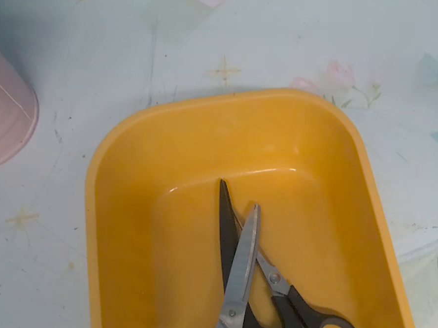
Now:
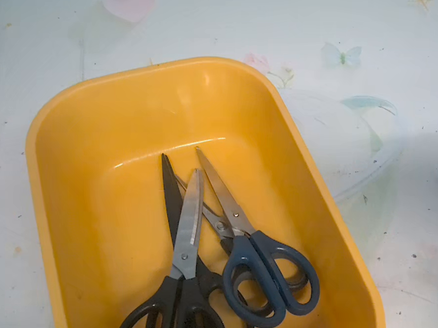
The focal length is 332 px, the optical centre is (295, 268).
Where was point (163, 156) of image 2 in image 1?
[223, 186]
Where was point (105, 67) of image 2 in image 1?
[175, 61]
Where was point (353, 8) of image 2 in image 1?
out of view
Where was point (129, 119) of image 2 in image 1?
[194, 143]
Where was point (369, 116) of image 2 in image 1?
out of view
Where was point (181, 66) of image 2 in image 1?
[258, 95]
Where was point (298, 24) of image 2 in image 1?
[394, 26]
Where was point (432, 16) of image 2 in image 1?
out of view
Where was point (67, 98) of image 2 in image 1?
[132, 125]
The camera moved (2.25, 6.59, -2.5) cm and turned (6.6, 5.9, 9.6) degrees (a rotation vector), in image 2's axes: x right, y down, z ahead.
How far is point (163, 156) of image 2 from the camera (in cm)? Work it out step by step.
Match in image 1: (223, 186)
Lens distortion: small, but non-square pixels can throw off triangulation
Depth: about 27.0 cm
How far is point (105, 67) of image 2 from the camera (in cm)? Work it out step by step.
Match in image 1: (175, 61)
Lens distortion: small, but non-square pixels can throw off triangulation
Depth: about 31.2 cm
